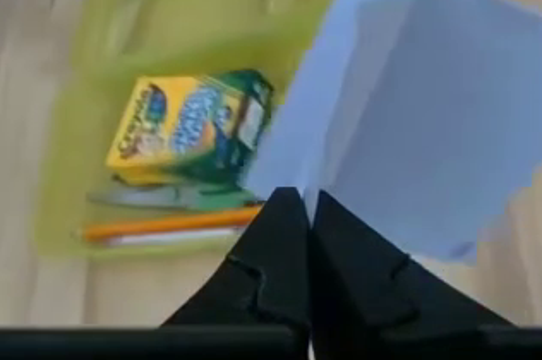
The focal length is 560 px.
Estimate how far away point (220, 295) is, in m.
0.065
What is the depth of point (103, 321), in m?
0.365
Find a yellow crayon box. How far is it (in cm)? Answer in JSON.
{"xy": [194, 119], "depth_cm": 35.0}
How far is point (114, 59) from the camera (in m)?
0.418
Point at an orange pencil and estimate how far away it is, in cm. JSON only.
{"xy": [95, 237], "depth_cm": 38.9}
